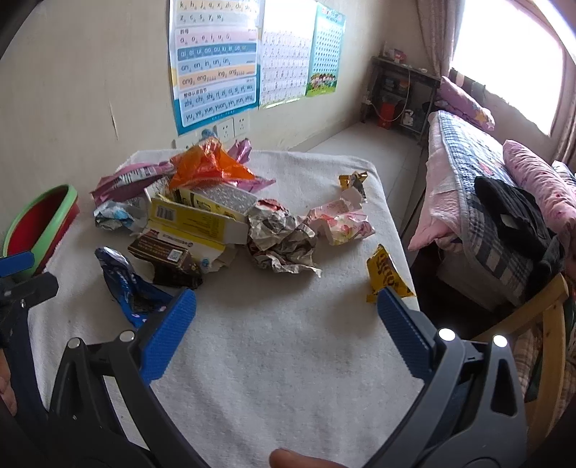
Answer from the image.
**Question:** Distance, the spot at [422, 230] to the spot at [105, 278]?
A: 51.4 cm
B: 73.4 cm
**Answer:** A

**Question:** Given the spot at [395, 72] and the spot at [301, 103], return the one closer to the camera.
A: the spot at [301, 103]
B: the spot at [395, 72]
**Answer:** A

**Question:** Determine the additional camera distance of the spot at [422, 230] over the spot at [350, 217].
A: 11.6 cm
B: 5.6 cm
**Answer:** A

